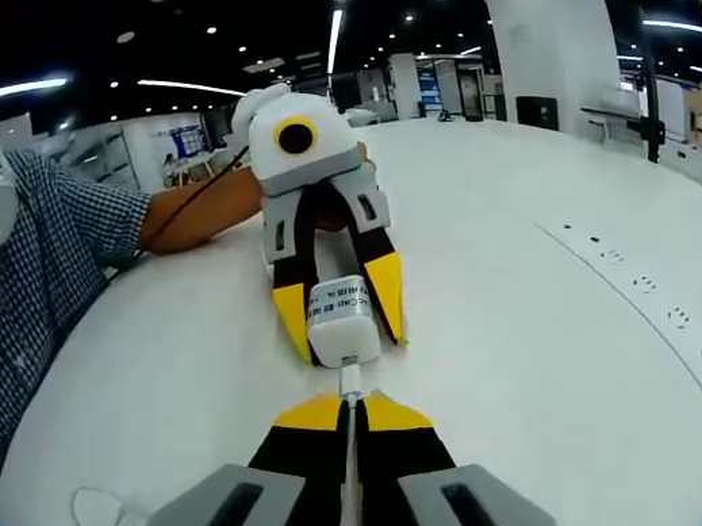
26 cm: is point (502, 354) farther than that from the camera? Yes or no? no
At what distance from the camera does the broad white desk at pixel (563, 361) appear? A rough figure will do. 12 cm
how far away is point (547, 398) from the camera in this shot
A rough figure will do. 10 cm
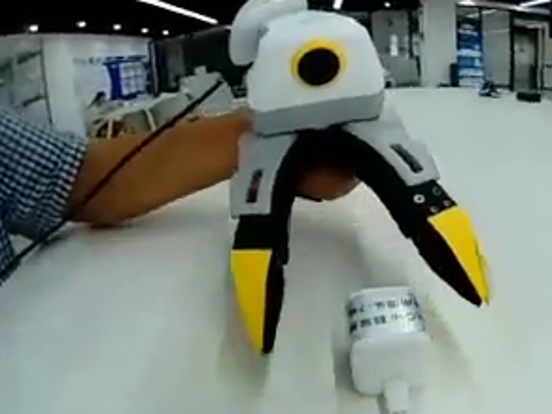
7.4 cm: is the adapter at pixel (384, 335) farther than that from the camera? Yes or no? yes
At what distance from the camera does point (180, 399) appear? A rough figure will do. 18 cm
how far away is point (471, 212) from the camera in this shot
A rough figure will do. 33 cm
